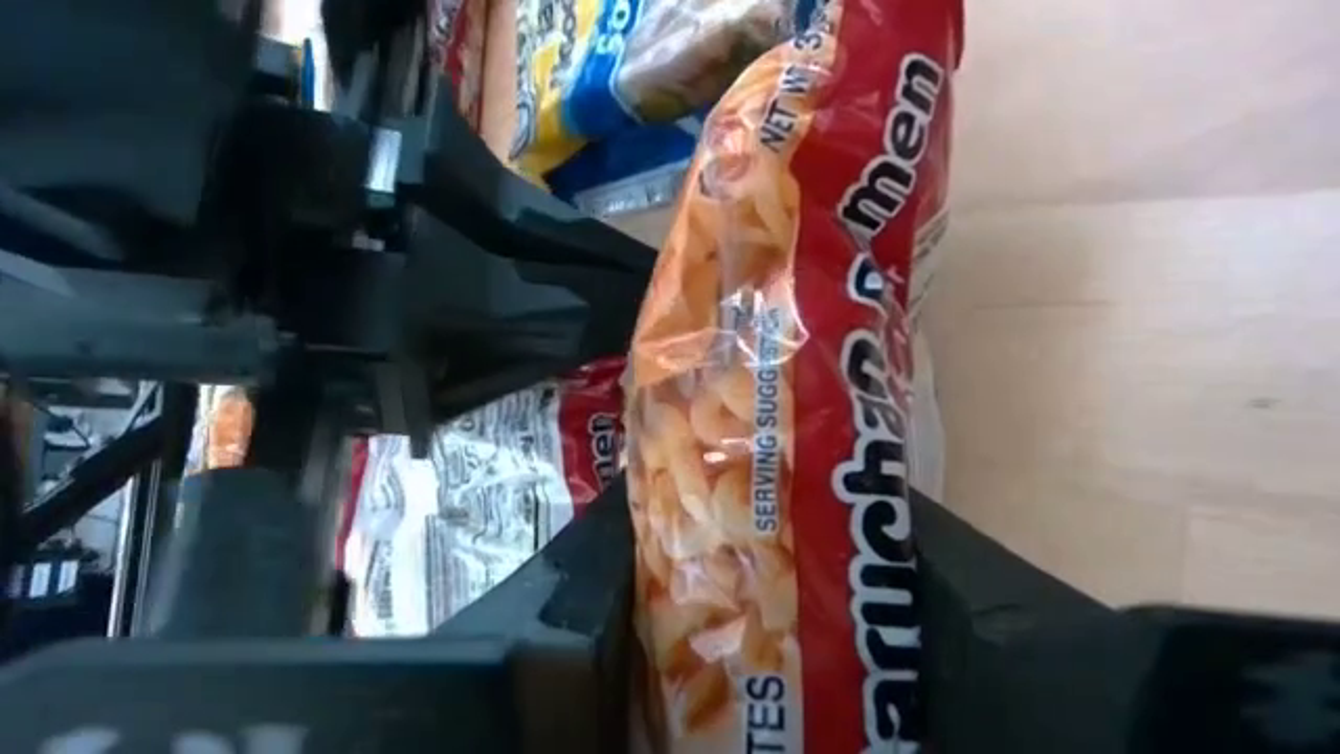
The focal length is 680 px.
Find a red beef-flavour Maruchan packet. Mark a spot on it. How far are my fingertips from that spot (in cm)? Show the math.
Where the fingertips would meet: pixel (735, 493), depth ≈ 10.9 cm
Red beef-flavour Maruchan packet: pixel (786, 315), depth ≈ 7.4 cm
Ahead = object depth - fingertip depth = 7.4 - 10.9 = -3.5 cm
Right of the fingertips ≈ 0.2 cm
Down from the fingertips ≈ -2.5 cm
Distance = √(ahead² + right² + down²) = √((-3.5)² + 0.2² + (-2.5)²) = 4.3 cm
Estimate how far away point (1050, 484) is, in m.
0.120
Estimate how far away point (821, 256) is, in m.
0.077
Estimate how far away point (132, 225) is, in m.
0.108
